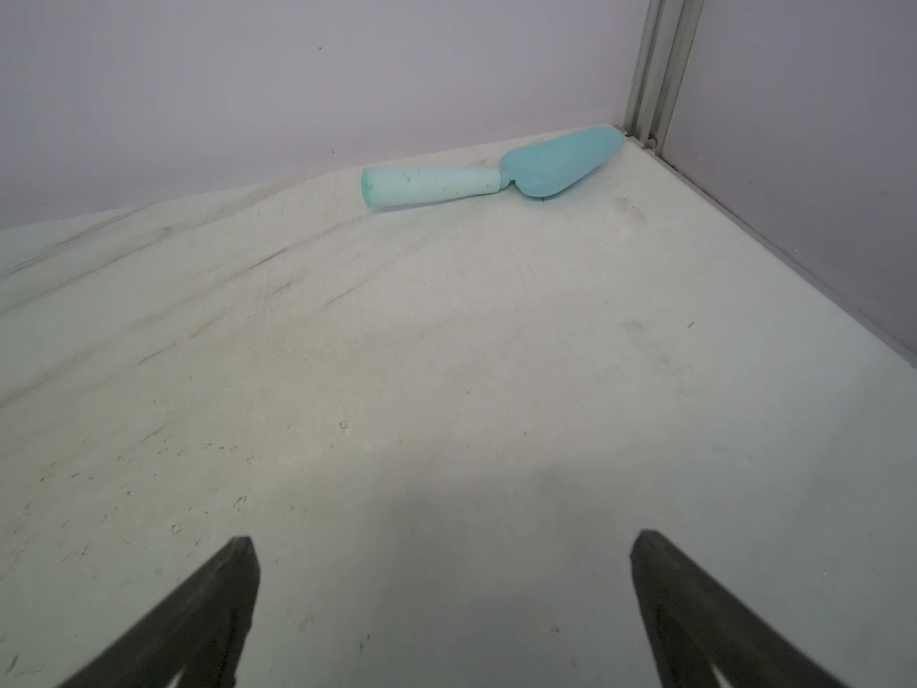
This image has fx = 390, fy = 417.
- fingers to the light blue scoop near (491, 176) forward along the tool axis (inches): 10
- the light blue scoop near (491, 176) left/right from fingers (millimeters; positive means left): -37
